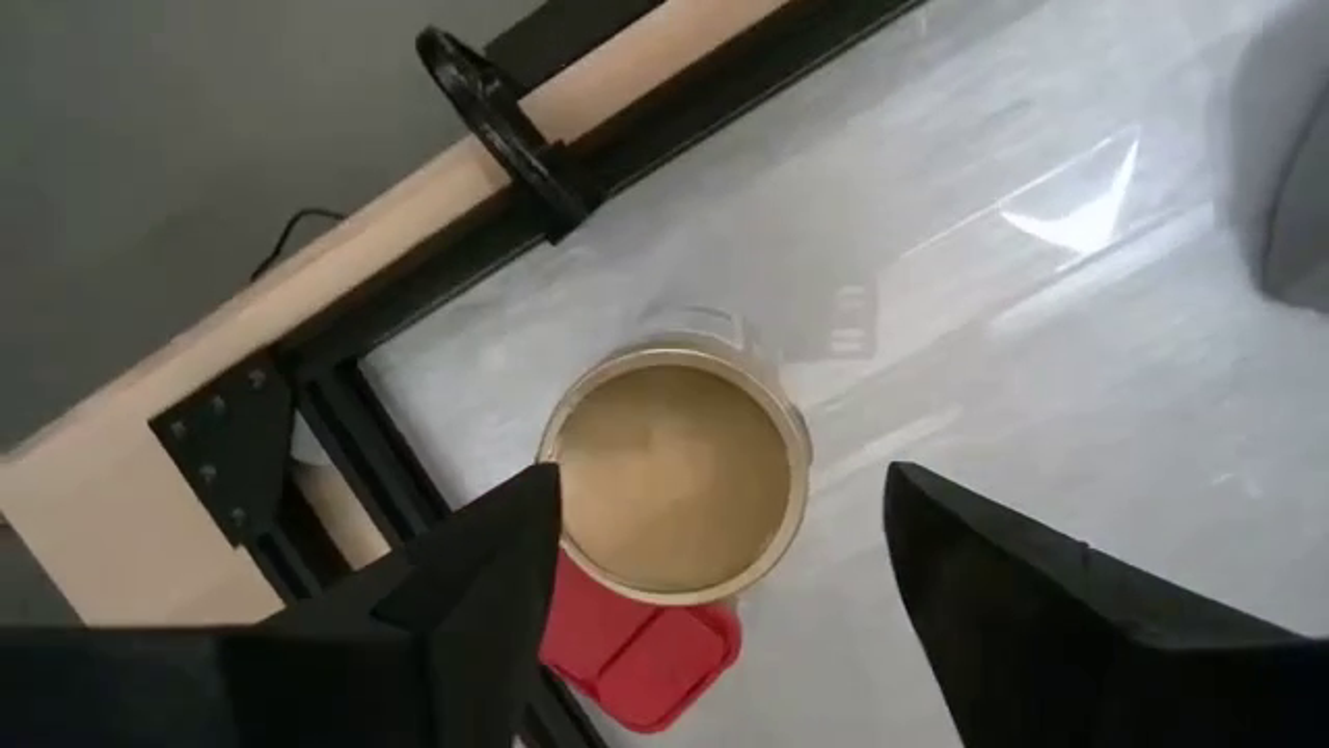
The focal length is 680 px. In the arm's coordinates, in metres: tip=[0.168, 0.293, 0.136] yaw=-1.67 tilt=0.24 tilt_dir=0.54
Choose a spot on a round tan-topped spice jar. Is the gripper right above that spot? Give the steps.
Round tan-topped spice jar: at (675, 483)
Going straight down, the gripper lands at: (741, 442)
Gap right in the picture ≈ -0.014 m
Gap up in the picture ≈ -0.009 m
Picture right, in the arm's axes = (cos(yaw), sin(yaw)) = (cos(-1.67), sin(-1.67)) = (-0.099, -0.995)
Picture up, in the arm's axes = (-sin(yaw), cos(yaw)) = (0.995, -0.099)
Move = gap right × picture right + gap up × picture up = -0.014 × (-0.099, -0.995) + (-0.009) × (0.995, -0.099) = (-0.008, 0.015) m
New position = tip + move = (0.168, 0.293) + (-0.008, 0.015) = (0.160, 0.308) m
Length of the move = √((-0.008)² + 0.015²) = 0.017 m
Lined up (within 0.02 m)? 0.017 < 0.02, so yes
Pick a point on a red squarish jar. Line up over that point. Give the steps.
Red squarish jar: at (638, 636)
Going straight down, the gripper lands at: (741, 442)
Gap right in the picture ≈ -0.030 m
Gap up in the picture ≈ -0.064 m
Picture right, in the arm's axes = (cos(yaw), sin(yaw)) = (cos(-1.67), sin(-1.67)) = (-0.099, -0.995)
Picture up, in the arm's axes = (-sin(yaw), cos(yaw)) = (0.995, -0.099)
Move = gap right × picture right + gap up × picture up = -0.030 × (-0.099, -0.995) + (-0.064) × (0.995, -0.099) = (-0.061, 0.036) m
New position = tip + move = (0.168, 0.293) + (-0.061, 0.036) = (0.107, 0.329) m
Length of the move = √((-0.061)² + 0.036²) = 0.071 m
Lined up before moving (within 0.02 m)? 0.071 ≥ 0.02, so no
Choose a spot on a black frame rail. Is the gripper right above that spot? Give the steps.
Black frame rail: at (441, 262)
Going straight down, the gripper lands at: (741, 442)
Gap right in the picture ≈ -0.114 m
Gap up in the picture ≈ 0.041 m
Picture right, in the arm's axes = (cos(yaw), sin(yaw)) = (cos(-1.67), sin(-1.67)) = (-0.099, -0.995)
Picture up, in the arm's axes = (-sin(yaw), cos(yaw)) = (0.995, -0.099)
Move = gap right × picture right + gap up × picture up = -0.114 × (-0.099, -0.995) + 0.041 × (0.995, -0.099) = (0.052, 0.109) m
New position = tip + move = (0.168, 0.293) + (0.052, 0.109) = (0.220, 0.402) m
Length of the move = √(0.052² + 0.109²) = 0.121 m
Lined up (within 0.02 m)? 0.121 ≥ 0.02, so no
